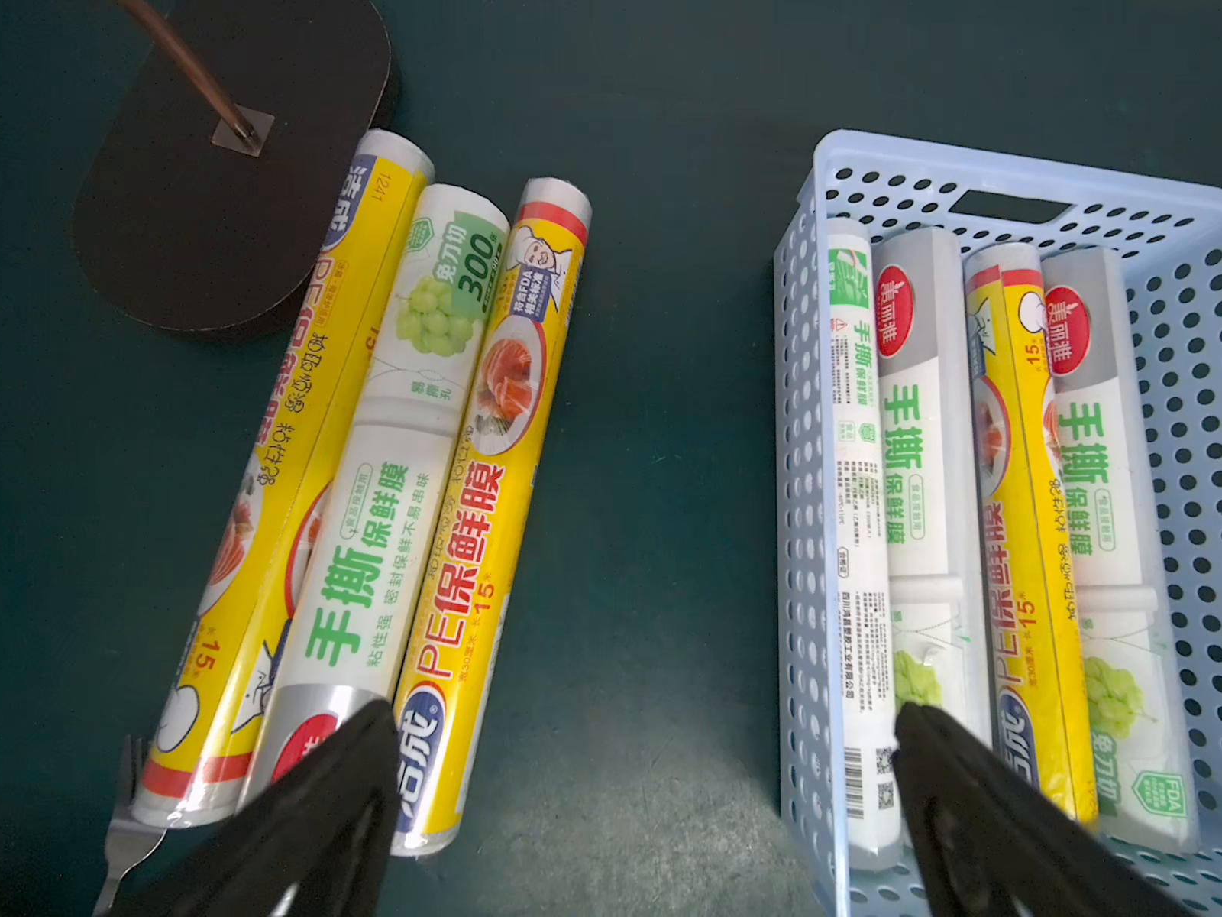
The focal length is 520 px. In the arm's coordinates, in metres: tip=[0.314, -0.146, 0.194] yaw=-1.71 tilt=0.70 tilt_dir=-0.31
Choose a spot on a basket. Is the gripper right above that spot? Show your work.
Basket: pixel (1120, 184)
Where the gripper would land: (605, 628)
Gap right in the image ≈ 0.268 m
Gap up in the image ≈ 0.216 m
Image right, in the arm's axes = (cos(yaw), sin(yaw)) = (cos(-1.71), sin(-1.71)) = (-0.139, -0.990)
Image up, in the arm's axes = (-sin(yaw), cos(yaw)) = (0.990, -0.139)
Move = gap right × image right + gap up × image up = 0.268 × (-0.139, -0.990) + 0.216 × (0.990, -0.139) = (0.177, -0.295) m
Goal = tip + move = (0.314, -0.146) + (0.177, -0.295) = (0.491, -0.441) m
Length of the move = √(0.177² + (-0.295)²) = 0.344 m
Lined up (within 0.02 m)? 0.344 ≥ 0.02, so no
